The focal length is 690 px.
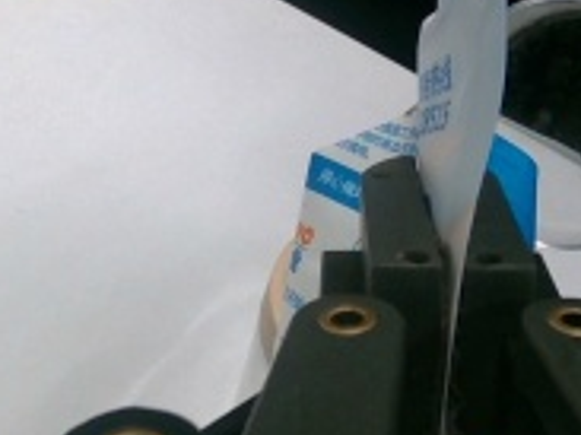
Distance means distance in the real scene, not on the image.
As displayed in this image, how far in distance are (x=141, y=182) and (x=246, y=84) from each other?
0.365 feet

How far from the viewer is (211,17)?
0.478m

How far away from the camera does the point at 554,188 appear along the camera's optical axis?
0.219 metres

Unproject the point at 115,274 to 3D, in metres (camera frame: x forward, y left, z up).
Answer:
(0.318, 0.076, -0.025)

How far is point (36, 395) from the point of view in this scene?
0.893 ft

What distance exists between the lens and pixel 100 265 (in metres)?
0.320

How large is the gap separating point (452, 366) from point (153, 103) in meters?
0.343

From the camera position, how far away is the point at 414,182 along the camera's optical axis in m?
0.114

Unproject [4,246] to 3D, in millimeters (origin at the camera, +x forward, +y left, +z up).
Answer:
(317, 123, -13)

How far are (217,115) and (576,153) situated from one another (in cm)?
23.7

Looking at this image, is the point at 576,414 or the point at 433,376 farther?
the point at 433,376

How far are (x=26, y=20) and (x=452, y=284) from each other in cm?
40.9

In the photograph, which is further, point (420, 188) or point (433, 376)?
point (420, 188)

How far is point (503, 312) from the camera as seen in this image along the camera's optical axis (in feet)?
0.277

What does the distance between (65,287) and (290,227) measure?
0.366ft

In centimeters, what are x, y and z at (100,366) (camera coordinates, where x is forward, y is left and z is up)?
(28.5, 7.5, -6.0)

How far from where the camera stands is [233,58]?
17.76 inches

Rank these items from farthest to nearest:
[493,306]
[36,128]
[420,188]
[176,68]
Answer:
[176,68] → [36,128] → [420,188] → [493,306]

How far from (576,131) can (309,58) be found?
0.908 ft

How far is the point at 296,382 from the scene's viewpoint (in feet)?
0.220

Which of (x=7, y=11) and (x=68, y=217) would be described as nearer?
(x=68, y=217)

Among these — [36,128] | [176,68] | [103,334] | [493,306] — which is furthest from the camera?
[176,68]

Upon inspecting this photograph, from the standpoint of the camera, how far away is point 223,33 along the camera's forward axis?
470 millimetres
